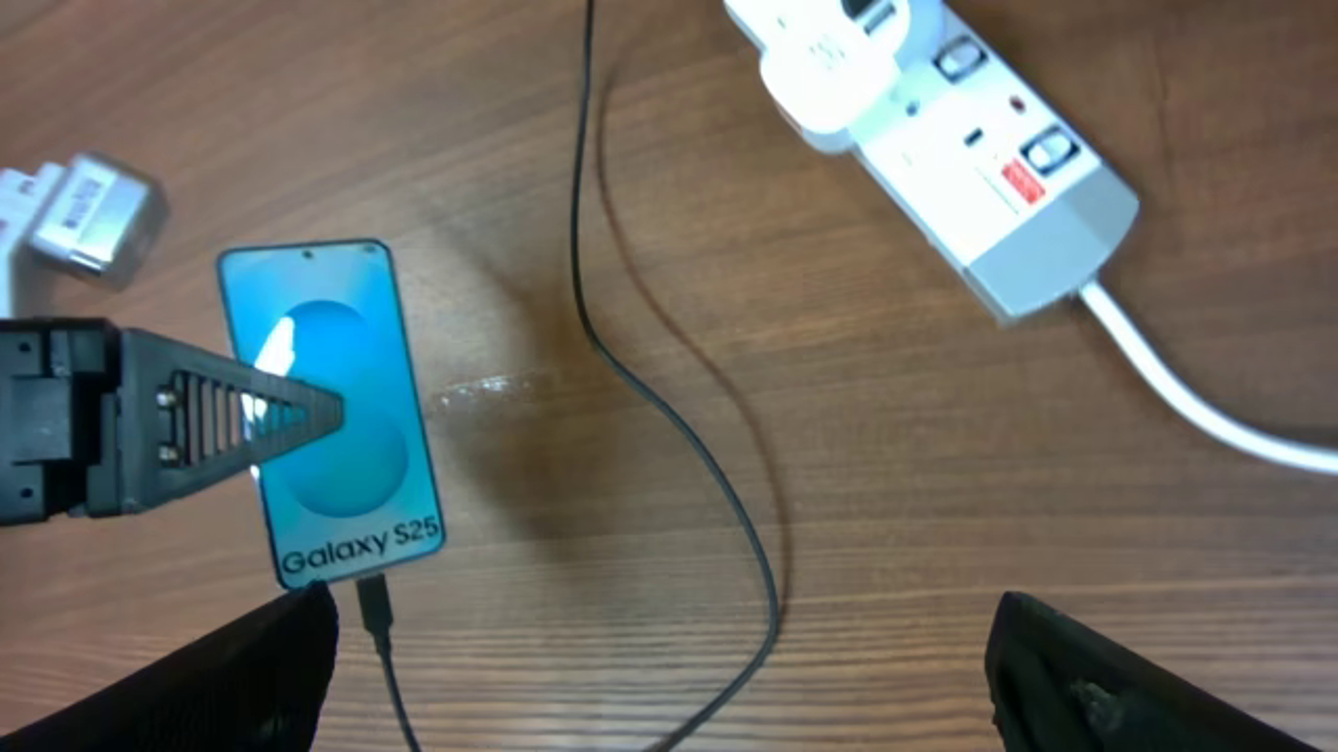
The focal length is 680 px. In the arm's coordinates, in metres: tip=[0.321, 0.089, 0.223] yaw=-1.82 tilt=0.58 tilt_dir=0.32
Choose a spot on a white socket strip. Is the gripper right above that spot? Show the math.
White socket strip: pixel (994, 155)
Where the gripper would land: (831, 474)
Gap right in the image: about 0.068 m
Gap up in the image: about 0.133 m
Image right, in the arm's axes = (cos(yaw), sin(yaw)) = (cos(-1.82), sin(-1.82)) = (-0.247, -0.969)
Image up, in the arm's axes = (-sin(yaw), cos(yaw)) = (0.969, -0.247)
Move = gap right * image right + gap up * image up = 0.068 * (-0.247, -0.969) + 0.133 * (0.969, -0.247) = (0.112, -0.099) m
Goal = tip + move = (0.321, 0.089) + (0.112, -0.099) = (0.433, -0.010) m
Length of the move = sqrt(0.112^2 + (-0.099)^2) = 0.149 m
Lined up (within 0.02 m)? 0.149 >= 0.02, so no
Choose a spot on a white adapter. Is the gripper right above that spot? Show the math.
White adapter: pixel (831, 67)
Where the gripper would land: (831, 474)
Gap right in the image: about 0.007 m
Gap up in the image: about 0.164 m
Image right, in the arm's axes = (cos(yaw), sin(yaw)) = (cos(-1.82), sin(-1.82)) = (-0.247, -0.969)
Image up, in the arm's axes = (-sin(yaw), cos(yaw)) = (0.969, -0.247)
Move = gap right * image right + gap up * image up = 0.007 * (-0.247, -0.969) + 0.164 * (0.969, -0.247) = (0.157, -0.047) m
Goal = tip + move = (0.321, 0.089) + (0.157, -0.047) = (0.478, 0.042) m
Length of the move = sqrt(0.157^2 + (-0.047)^2) = 0.164 m
Lined up (within 0.02 m)? 0.164 >= 0.02, so no
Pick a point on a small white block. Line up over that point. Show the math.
Small white block: pixel (76, 214)
Where the gripper would land: (831, 474)
Gap right in the image: about -0.257 m
Gap up in the image: about 0.102 m
Image right, in the arm's axes = (cos(yaw), sin(yaw)) = (cos(-1.82), sin(-1.82)) = (-0.247, -0.969)
Image up, in the arm's axes = (-sin(yaw), cos(yaw)) = (0.969, -0.247)
Move = gap right * image right + gap up * image up = -0.257 * (-0.247, -0.969) + 0.102 * (0.969, -0.247) = (0.162, 0.224) m
Goal = tip + move = (0.321, 0.089) + (0.162, 0.224) = (0.483, 0.313) m
Length of the move = sqrt(0.162^2 + 0.224^2) = 0.276 m
Lined up already (within 0.02 m)? 0.276 >= 0.02, so no
